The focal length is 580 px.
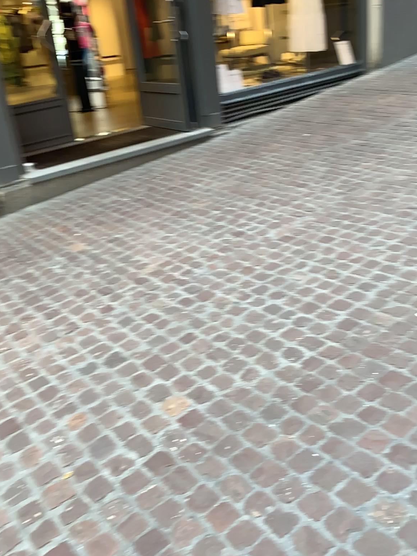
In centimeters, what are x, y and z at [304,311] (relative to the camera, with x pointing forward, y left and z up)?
(277, -46, -16)

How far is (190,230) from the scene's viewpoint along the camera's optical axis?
395cm

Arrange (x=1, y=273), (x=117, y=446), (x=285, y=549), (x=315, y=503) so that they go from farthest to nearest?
(x=1, y=273), (x=117, y=446), (x=315, y=503), (x=285, y=549)

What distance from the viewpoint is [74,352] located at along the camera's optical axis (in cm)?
281

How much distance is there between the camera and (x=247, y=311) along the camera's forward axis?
9.41ft

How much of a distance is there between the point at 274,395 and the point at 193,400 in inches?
12.9

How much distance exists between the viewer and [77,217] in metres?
4.59

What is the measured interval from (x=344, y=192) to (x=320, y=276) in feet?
4.11

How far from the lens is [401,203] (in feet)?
12.3

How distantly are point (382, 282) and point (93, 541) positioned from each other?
1833 mm

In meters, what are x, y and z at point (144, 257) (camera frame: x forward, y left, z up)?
(3.68, 0.41, 0.13)

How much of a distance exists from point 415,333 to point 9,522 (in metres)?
1.72

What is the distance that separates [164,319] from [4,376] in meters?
0.81

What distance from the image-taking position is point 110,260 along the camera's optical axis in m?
3.73

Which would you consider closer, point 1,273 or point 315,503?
point 315,503

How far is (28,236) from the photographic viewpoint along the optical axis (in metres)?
4.40

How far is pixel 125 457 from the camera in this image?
2095mm

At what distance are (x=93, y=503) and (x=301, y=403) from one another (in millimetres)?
831

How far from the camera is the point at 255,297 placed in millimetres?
2975

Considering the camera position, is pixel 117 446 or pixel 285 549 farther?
pixel 117 446

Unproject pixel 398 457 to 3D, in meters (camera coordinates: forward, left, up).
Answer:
(1.86, -0.61, -0.58)

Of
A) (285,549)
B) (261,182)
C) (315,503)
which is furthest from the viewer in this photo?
(261,182)

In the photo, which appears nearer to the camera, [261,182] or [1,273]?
[1,273]
